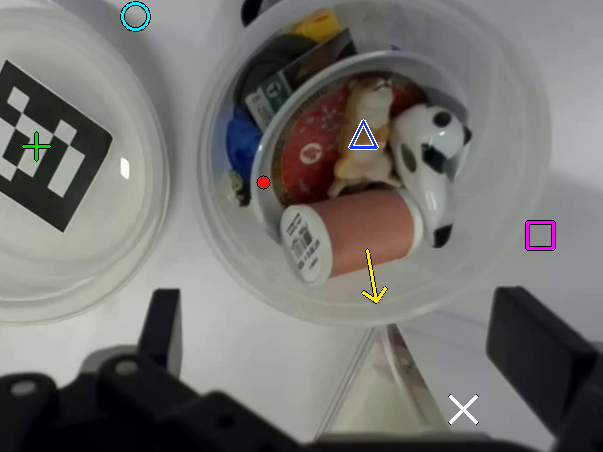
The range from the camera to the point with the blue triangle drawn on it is 20.8 cm.
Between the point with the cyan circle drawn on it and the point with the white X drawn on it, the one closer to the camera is the point with the cyan circle drawn on it.
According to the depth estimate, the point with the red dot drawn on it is 20.9 cm from the camera.
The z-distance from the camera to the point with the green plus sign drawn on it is 23.9 cm.
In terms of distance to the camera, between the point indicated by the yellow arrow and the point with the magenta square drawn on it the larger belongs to the point with the magenta square drawn on it.
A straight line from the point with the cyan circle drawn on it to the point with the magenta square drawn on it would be 21.1 cm long.
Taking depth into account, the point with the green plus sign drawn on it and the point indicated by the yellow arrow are 15.6 cm apart.
